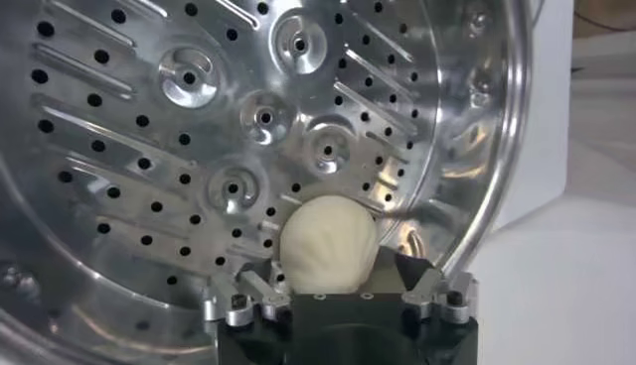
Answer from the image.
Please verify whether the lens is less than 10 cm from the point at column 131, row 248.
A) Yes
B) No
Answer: B
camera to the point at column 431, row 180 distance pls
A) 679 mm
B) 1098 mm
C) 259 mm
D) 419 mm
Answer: C
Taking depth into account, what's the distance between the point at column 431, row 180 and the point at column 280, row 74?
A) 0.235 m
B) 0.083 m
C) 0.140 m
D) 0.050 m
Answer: C
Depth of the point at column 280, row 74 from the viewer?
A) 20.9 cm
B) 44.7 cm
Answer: A
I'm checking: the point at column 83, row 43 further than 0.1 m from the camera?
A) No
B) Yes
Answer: B
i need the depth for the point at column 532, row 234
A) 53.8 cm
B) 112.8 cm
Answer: A
